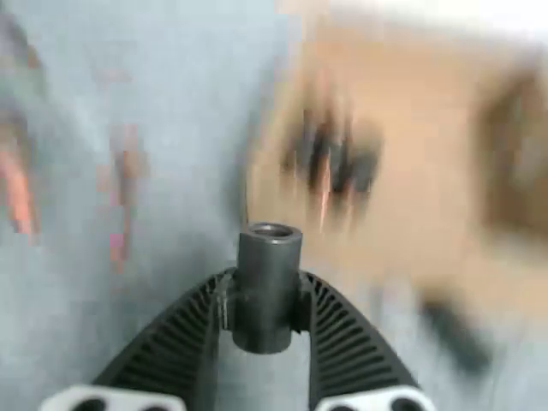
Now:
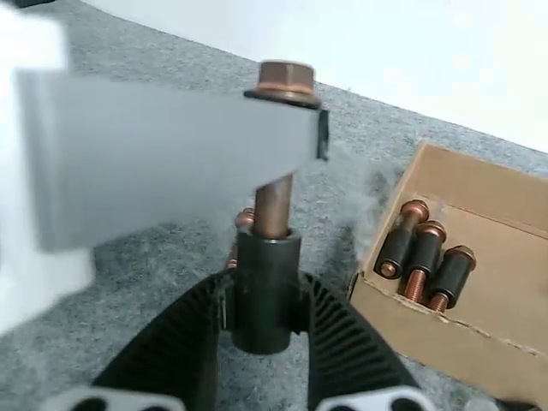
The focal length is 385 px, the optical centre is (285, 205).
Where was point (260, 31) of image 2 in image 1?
out of view
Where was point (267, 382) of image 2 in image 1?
hidden
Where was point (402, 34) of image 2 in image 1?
out of view
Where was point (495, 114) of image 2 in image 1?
out of view
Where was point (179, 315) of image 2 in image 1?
on the gripper
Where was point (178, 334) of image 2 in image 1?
on the gripper
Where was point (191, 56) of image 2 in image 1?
out of view
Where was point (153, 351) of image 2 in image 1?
on the gripper
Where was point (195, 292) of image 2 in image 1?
on the gripper
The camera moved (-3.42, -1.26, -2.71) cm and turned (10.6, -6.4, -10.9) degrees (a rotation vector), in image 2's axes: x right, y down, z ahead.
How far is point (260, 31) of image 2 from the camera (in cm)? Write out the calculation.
Match in image 1: out of view, so can't triangulate
Estimated depth ≈ 51.0 cm
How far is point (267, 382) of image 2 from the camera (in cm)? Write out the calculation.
Match in image 1: hidden, so can't triangulate
Estimated depth ≈ 20.1 cm
